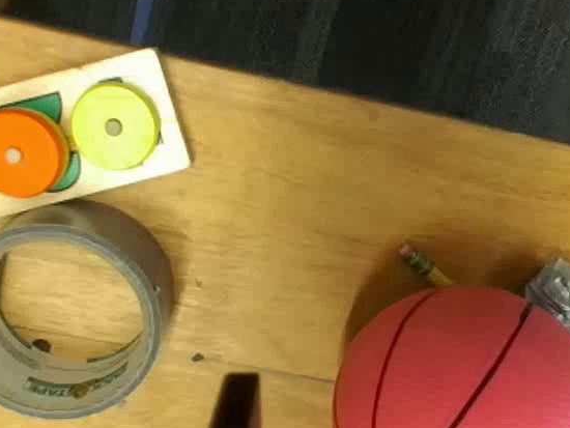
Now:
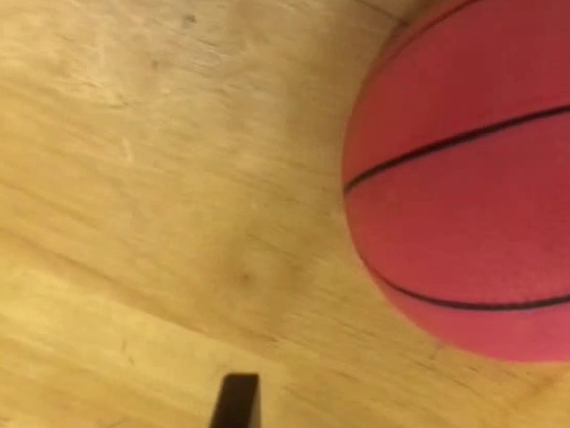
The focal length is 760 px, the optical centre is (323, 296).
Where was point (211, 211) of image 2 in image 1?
out of view
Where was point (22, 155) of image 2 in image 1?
out of view
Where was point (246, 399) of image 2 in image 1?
on the gripper
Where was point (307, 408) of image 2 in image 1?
out of view
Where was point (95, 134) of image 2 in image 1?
out of view
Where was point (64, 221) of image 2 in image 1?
out of view
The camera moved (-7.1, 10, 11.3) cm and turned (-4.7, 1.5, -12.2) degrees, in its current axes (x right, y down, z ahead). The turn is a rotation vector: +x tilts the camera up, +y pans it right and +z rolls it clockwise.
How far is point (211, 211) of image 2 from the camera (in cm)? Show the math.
Match in image 1: out of view, so can't triangulate
Depth: about 31.1 cm
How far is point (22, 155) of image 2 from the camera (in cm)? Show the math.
Match in image 1: out of view, so can't triangulate
Depth: about 30.0 cm
